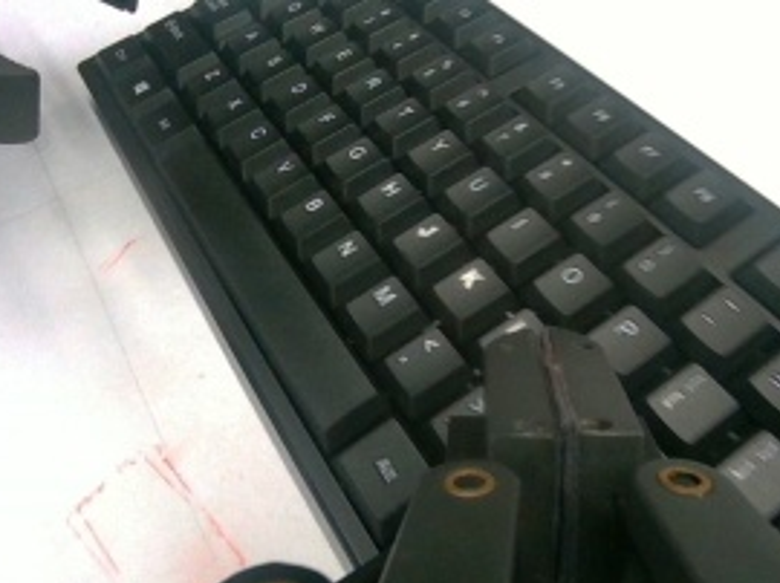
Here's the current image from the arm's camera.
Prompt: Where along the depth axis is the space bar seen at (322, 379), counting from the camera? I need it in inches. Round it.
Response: 6 in

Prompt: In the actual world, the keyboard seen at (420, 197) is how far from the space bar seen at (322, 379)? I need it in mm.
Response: 55 mm

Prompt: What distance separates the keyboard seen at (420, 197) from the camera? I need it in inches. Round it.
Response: 6 in

